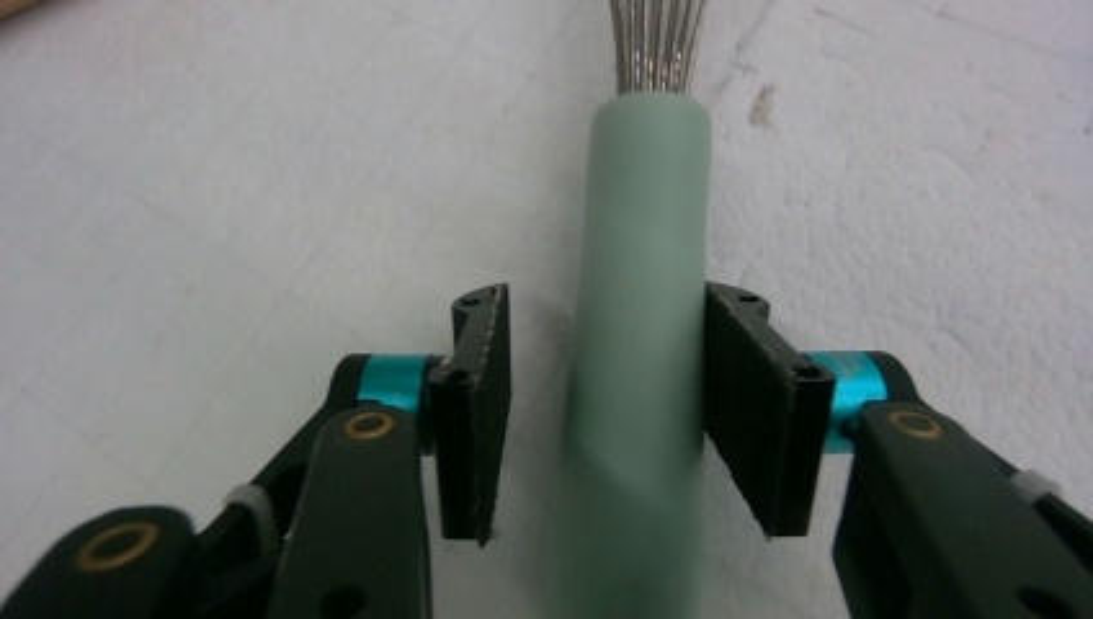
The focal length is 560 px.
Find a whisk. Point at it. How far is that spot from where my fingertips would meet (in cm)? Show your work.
Where the fingertips would meet: pixel (590, 351), depth ≈ 11.2 cm
Whisk: pixel (627, 506), depth ≈ 7.6 cm
Forward = object depth - fingertip depth = 7.6 - 11.2 = -3.6 cm
Right of the fingertips ≈ 0.2 cm
Down from the fingertips ≈ 1.8 cm
Total distance = √(forward² + right² + down²) = √((-3.6)² + 0.2² + 1.8²) = 4.0 cm
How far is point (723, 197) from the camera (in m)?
0.112
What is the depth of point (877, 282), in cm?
10.4
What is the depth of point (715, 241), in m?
0.110
